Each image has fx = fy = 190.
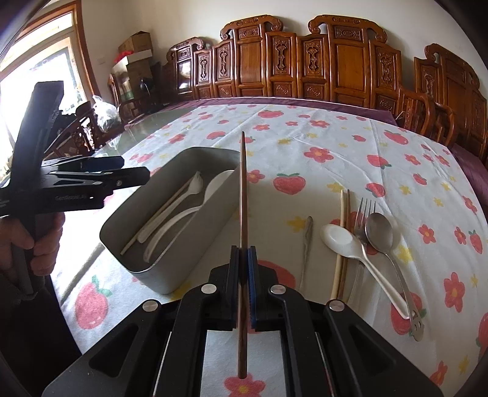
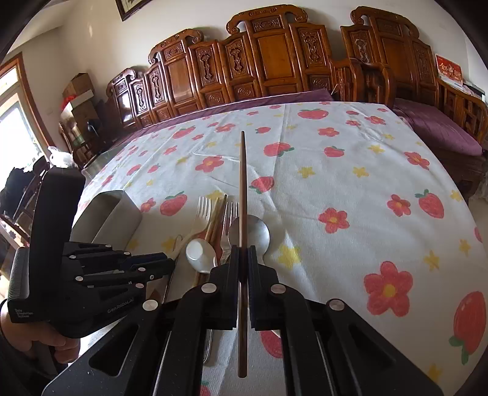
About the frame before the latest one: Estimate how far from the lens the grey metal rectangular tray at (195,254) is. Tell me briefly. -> Around 197 mm.
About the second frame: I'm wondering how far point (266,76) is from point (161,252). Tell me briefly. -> I'd say 1181 mm.
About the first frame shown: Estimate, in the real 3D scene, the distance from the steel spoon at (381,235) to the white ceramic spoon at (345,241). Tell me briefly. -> approx 59 mm
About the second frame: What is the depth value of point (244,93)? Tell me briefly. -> Maybe 1075 mm.
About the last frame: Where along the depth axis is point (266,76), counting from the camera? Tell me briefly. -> The camera is 973 mm from point (266,76).
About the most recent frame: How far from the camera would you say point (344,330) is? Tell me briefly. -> Depth: 50 mm.
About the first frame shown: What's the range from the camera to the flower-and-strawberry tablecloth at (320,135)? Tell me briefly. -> It's roughly 390 mm from the lens.
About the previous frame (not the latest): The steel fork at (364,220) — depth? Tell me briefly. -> Maybe 207 mm.
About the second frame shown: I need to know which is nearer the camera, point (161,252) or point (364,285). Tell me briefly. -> Point (364,285) is in front.
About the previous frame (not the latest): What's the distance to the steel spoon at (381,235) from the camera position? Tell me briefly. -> 179 mm or so.
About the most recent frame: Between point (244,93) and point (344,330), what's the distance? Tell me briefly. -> Close to 1291 mm.
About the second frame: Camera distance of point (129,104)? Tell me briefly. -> I'd estimate 1361 mm.
